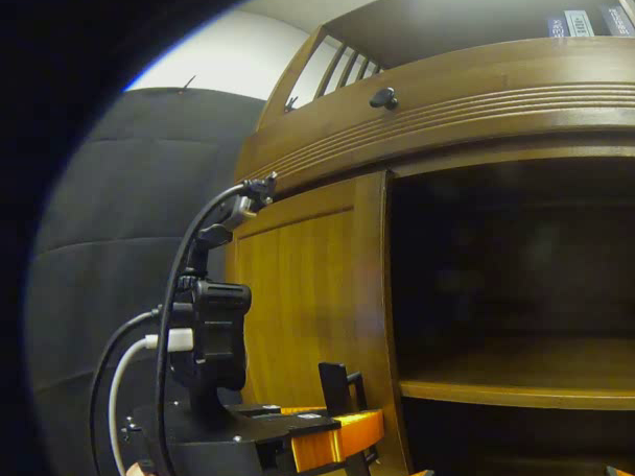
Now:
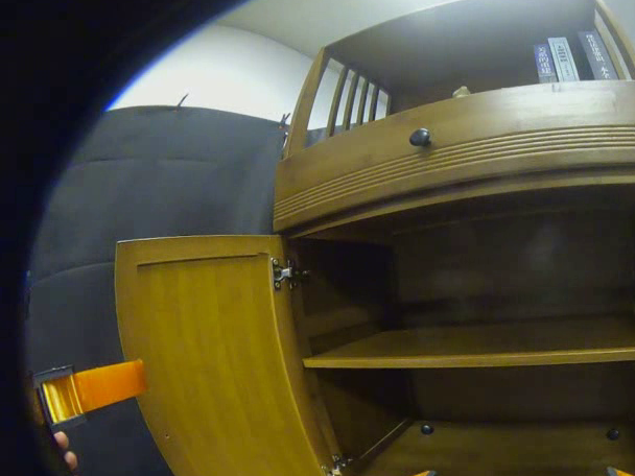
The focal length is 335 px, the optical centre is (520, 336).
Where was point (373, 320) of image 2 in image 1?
hidden
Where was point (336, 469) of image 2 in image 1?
out of view
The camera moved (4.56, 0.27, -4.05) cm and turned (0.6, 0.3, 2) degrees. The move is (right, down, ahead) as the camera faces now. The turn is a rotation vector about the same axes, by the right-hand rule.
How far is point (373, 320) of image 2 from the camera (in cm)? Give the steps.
Same point in image 1: hidden, so can't triangulate
Estimated depth ≈ 71.8 cm
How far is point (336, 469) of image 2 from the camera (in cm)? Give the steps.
Same point in image 1: out of view, so can't triangulate
Estimated depth ≈ 53.0 cm
